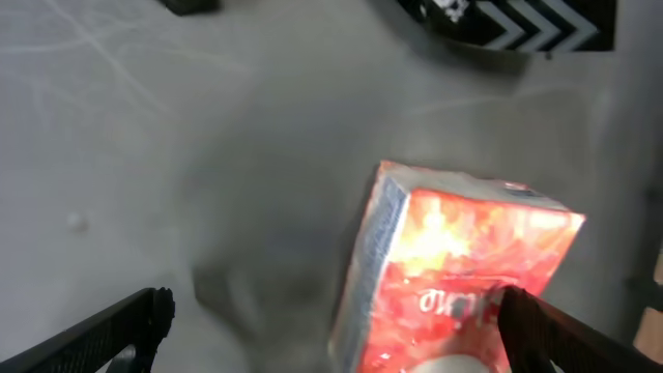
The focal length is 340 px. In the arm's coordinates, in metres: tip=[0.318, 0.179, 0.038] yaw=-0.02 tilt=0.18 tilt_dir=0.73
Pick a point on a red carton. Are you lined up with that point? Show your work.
Red carton: pixel (467, 258)
Where the gripper would land: (321, 264)
Error right in the picture ≈ 0.036 m
Error up in the picture ≈ 0.017 m
Picture right, in the arm's axes = (cos(yaw), sin(yaw)) = (cos(-0.02), sin(-0.02)) = (1.000, -0.020)
Picture up, in the arm's axes = (-sin(yaw), cos(yaw)) = (0.020, 1.000)
Move = error right × picture right + error up × picture up = 0.036 × (1.000, -0.020) + 0.017 × (0.020, 1.000) = (0.036, 0.016) m
New position = tip + move = (0.318, 0.179) + (0.036, 0.016) = (0.354, 0.195) m
Distance to move = √(0.036² + 0.016²) = 0.039 m
Lined up (within 0.02 m)? 0.039 ≥ 0.02, so no
